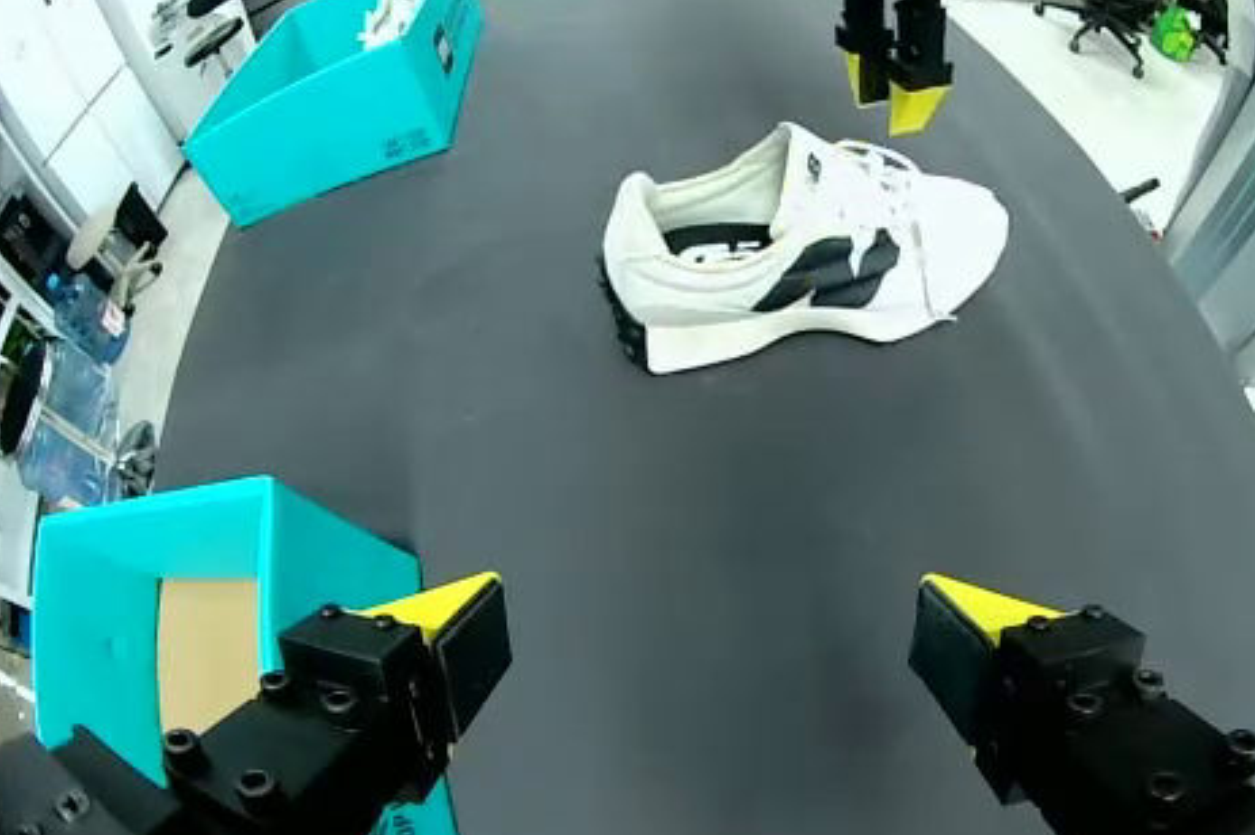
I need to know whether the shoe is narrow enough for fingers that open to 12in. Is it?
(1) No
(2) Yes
2
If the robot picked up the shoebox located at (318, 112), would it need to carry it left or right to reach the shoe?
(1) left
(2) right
2
